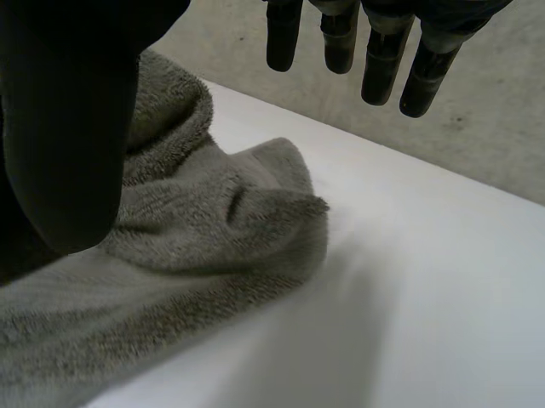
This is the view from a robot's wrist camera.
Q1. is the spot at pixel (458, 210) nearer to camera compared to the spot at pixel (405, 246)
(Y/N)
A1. N

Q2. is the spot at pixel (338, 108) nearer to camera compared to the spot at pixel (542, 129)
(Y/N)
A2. N

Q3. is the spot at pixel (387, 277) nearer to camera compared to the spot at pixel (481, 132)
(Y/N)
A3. Y

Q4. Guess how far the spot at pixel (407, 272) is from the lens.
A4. 352 mm

